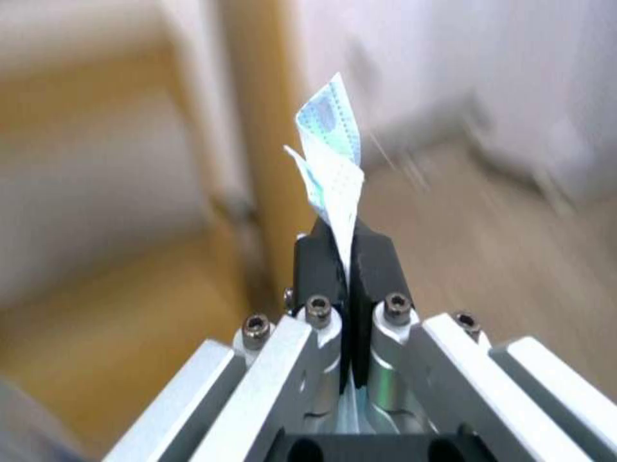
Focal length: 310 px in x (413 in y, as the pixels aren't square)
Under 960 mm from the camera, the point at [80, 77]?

Yes

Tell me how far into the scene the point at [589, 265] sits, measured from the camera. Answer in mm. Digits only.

627

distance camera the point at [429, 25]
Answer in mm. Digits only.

1221

